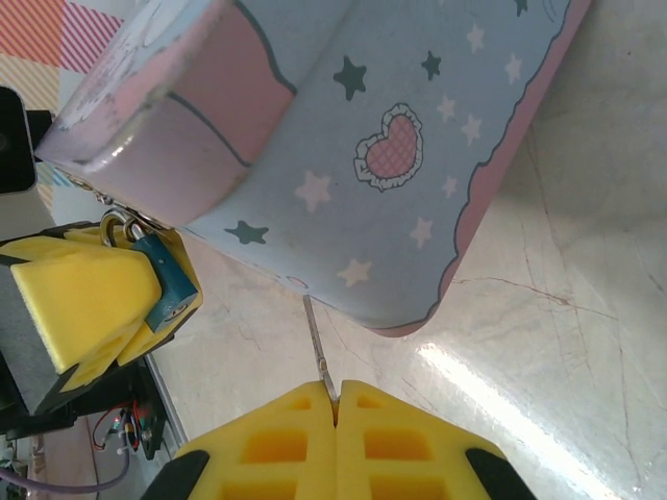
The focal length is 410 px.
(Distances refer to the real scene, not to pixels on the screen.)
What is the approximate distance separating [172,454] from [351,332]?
0.315 metres

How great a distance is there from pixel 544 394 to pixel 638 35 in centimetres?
10.6

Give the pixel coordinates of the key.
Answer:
(320, 353)

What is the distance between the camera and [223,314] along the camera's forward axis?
1.036ft

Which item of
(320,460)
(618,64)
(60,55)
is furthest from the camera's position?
(60,55)

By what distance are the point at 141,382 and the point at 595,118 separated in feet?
1.590

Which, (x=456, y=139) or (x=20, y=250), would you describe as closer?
(x=456, y=139)

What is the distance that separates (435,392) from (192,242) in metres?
0.272

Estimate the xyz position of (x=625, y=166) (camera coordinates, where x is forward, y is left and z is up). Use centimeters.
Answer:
(11.2, -8.2, 2.4)

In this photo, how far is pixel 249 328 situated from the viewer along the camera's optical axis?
0.282 m

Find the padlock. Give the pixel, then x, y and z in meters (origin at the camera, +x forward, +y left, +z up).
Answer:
(168,279), at (0.126, 0.050, -0.009)

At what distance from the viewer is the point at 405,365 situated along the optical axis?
0.567 feet

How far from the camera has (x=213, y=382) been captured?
33.1 cm

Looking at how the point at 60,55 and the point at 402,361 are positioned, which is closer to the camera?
the point at 402,361

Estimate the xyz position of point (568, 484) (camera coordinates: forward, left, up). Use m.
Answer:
(0.123, -0.073, -0.071)

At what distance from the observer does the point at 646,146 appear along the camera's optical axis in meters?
0.108

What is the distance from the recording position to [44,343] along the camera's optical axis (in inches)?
4.69

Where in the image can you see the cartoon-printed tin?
[396, 125]

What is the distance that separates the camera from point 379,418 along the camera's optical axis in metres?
0.073

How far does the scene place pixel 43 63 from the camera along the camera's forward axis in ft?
1.860
